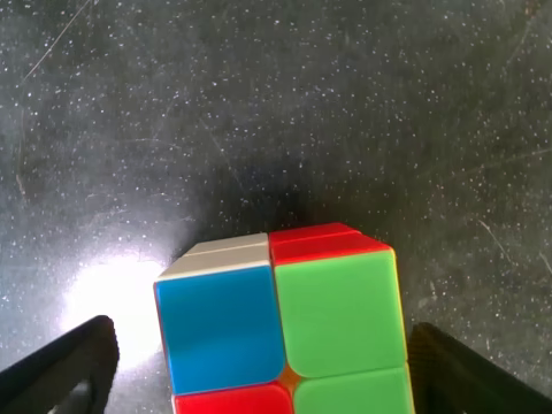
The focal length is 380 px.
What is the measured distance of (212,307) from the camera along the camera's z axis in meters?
0.075

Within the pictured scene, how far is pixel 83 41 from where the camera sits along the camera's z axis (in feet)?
0.399

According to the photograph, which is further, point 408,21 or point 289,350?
point 408,21

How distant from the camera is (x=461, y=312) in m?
0.127

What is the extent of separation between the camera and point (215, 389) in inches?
2.97

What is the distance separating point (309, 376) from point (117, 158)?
3.58 inches

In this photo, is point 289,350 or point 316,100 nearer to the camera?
point 289,350

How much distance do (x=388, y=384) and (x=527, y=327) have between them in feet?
0.264

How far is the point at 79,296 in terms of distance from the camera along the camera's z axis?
0.124 m

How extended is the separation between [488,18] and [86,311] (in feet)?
0.539

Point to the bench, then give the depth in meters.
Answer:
[240,115], 0.124 meters

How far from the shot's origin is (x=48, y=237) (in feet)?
0.404

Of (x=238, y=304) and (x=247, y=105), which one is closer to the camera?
(x=238, y=304)

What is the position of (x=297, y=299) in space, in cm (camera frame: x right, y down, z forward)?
(0.4, 1.9, 7.5)

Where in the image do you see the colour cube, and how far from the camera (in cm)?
[282, 311], 7.5 cm

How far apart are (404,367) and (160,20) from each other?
0.401ft

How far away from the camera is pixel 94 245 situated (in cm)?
12.4

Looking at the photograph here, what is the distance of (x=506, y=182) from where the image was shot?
0.127m

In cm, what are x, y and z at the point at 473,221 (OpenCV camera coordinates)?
(6.5, 0.5, 12.7)
